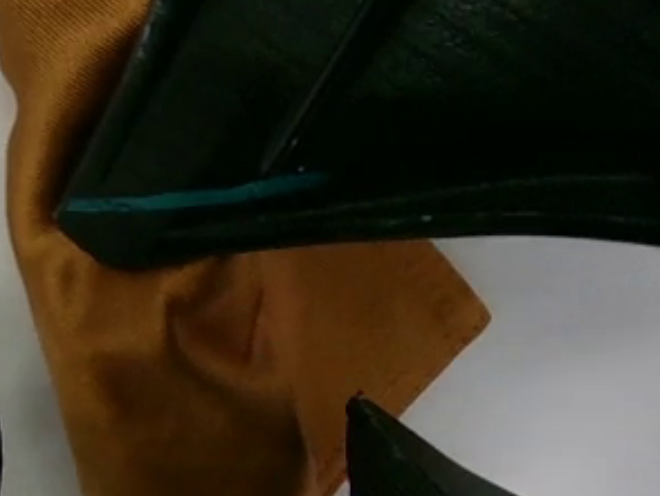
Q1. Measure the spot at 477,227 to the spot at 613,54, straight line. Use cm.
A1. Straight line: 2.3cm.

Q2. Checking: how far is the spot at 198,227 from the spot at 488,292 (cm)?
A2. Close to 9.2cm.

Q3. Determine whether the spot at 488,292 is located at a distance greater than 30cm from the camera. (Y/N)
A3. N

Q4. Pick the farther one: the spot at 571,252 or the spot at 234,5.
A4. The spot at 571,252 lies farther out.

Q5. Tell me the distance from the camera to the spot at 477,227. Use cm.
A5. About 10.7cm from the camera.

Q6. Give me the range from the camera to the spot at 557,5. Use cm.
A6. I'd estimate 9.5cm.

